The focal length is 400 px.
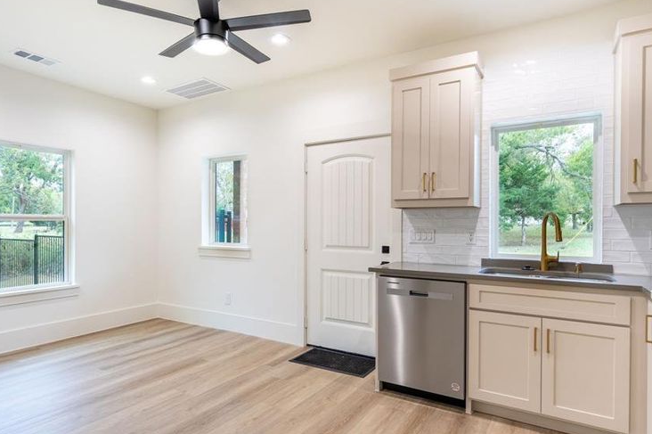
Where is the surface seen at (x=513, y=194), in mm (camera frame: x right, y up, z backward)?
(1456, 174, -3179)

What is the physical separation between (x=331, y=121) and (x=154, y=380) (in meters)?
2.78

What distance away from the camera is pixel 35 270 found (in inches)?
160

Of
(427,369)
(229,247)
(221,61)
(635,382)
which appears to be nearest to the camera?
(635,382)

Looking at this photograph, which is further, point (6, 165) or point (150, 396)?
point (6, 165)

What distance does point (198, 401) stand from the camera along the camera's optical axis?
2.78 meters

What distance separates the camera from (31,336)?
393 cm

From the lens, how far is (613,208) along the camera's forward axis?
2794 mm

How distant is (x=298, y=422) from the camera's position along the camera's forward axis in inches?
99.2

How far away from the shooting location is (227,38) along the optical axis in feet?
8.23

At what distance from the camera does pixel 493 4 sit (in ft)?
9.18

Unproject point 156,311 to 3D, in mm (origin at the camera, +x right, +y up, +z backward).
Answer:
(-2245, -1246, -5187)

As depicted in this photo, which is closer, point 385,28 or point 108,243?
point 385,28

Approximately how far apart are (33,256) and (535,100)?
4.91 metres

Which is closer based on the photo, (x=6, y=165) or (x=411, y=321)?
(x=411, y=321)

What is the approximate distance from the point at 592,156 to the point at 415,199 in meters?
1.26

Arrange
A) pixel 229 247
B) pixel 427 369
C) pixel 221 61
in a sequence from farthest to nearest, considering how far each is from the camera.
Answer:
pixel 229 247, pixel 221 61, pixel 427 369

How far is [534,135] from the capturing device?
3.12 meters

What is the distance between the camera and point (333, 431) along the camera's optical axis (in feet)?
7.94

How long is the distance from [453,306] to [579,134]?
157 centimetres

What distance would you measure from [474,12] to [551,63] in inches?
26.9

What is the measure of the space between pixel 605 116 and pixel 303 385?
9.54 ft

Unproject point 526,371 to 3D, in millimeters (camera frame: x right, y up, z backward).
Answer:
(1212, -933, -2470)
